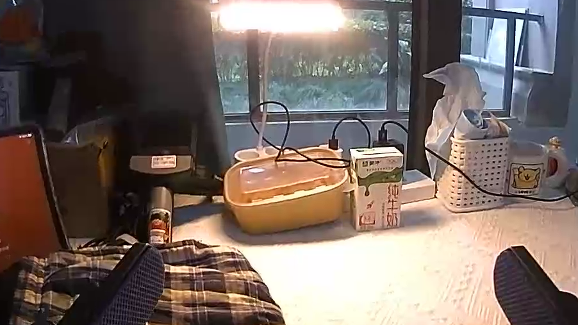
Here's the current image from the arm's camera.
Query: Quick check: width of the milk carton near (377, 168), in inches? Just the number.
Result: 2.6
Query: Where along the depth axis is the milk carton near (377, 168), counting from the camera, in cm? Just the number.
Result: 50.8
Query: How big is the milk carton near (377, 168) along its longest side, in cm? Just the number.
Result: 11.1
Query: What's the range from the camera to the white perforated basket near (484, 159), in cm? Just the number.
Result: 54.6
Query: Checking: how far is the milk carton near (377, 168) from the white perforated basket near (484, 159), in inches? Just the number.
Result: 6.6
